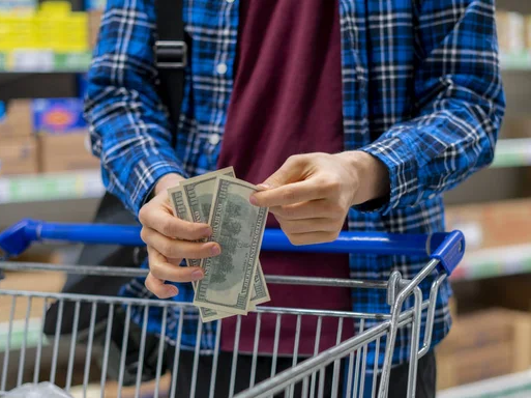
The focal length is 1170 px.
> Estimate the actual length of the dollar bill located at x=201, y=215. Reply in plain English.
I'd say 0.17 m.
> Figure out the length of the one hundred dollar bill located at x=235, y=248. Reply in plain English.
Around 0.16 m, longest side.
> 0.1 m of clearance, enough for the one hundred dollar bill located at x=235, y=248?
yes
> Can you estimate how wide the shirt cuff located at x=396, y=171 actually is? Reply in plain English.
The shirt cuff located at x=396, y=171: about 0.10 m.
